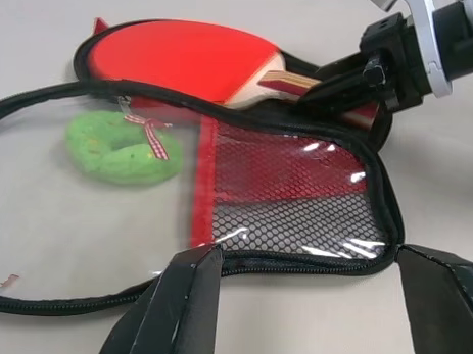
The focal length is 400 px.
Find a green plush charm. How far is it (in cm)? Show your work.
Pixel: (108, 145)
Opposite edges: (67, 147), (181, 147)
Apparent size = 181 - 67 = 114 px
Physical size ≈ 6.9 cm
Depth = focal length * physical size / apparent size = 400 * 6.9 / 114 = 24.2 cm
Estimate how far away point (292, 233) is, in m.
0.226
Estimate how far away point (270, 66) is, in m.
0.343
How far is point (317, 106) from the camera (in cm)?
30.0
